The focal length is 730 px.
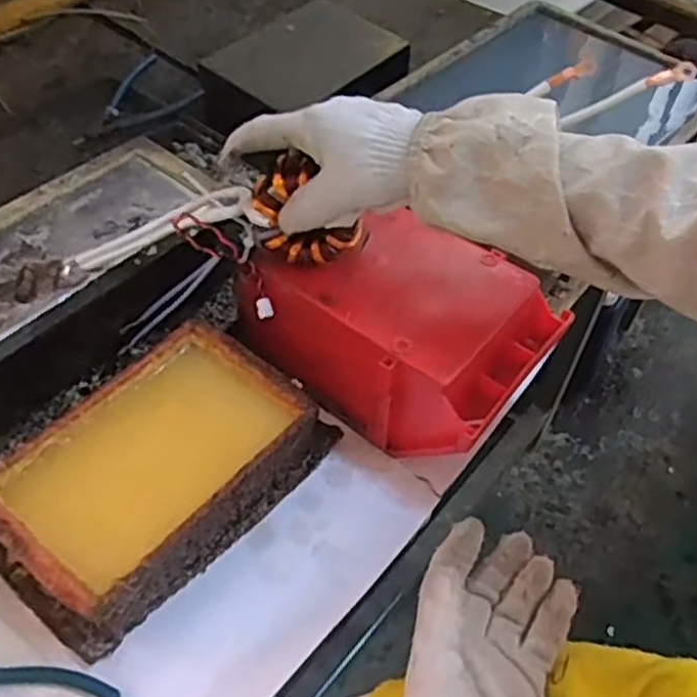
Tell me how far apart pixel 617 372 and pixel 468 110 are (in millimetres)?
1307

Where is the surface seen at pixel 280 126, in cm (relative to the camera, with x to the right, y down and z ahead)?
(-4.5, -15.0, 49.0)

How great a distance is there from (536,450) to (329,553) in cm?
103.7

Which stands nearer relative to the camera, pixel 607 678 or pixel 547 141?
pixel 547 141

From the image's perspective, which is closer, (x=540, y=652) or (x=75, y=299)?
(x=540, y=652)

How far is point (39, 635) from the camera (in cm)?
49.6

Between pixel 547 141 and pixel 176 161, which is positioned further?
pixel 176 161

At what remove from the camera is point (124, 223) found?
62.3cm

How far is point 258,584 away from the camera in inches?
20.30

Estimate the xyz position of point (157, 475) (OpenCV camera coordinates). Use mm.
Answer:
(-139, 93, 549)

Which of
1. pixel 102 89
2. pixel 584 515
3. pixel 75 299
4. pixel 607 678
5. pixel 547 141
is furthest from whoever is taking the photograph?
pixel 584 515

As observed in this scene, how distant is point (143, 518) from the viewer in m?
0.539

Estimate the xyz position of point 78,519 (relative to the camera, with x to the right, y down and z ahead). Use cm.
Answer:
(-18.3, 11.6, 51.6)

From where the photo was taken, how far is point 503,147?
41.7 centimetres

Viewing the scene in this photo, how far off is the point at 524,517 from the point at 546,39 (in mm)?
872

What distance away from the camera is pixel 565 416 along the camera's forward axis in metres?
1.538

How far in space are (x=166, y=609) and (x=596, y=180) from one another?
391mm

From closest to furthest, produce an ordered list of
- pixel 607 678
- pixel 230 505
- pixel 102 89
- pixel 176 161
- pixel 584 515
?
1. pixel 607 678
2. pixel 230 505
3. pixel 176 161
4. pixel 102 89
5. pixel 584 515

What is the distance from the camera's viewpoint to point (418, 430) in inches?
21.27

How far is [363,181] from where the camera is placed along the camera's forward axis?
0.470 m

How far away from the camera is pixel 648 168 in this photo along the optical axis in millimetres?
384

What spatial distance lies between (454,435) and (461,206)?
0.545ft

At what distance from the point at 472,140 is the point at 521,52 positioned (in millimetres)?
567
